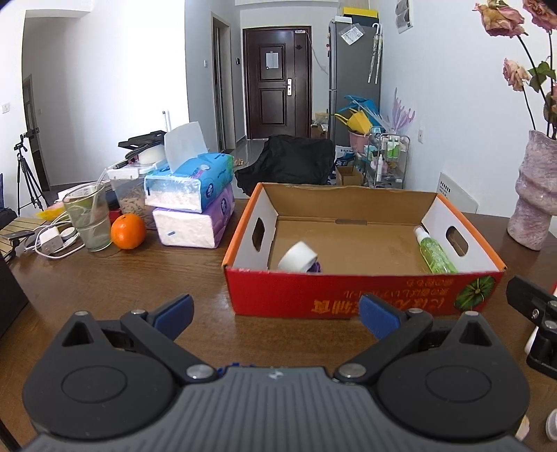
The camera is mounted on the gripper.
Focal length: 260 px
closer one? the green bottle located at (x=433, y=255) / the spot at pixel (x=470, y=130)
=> the green bottle located at (x=433, y=255)
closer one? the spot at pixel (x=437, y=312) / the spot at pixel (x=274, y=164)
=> the spot at pixel (x=437, y=312)
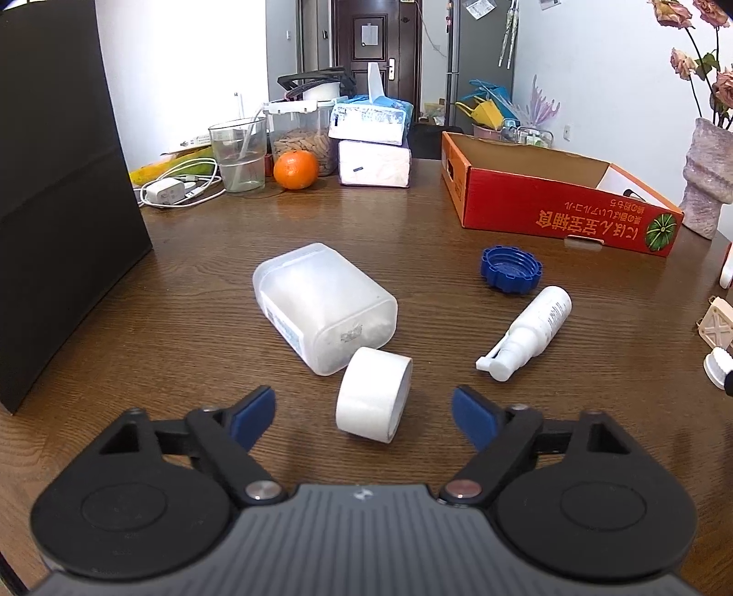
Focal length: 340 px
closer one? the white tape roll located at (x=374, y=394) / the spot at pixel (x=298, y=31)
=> the white tape roll located at (x=374, y=394)
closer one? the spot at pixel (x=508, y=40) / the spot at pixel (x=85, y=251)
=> the spot at pixel (x=85, y=251)
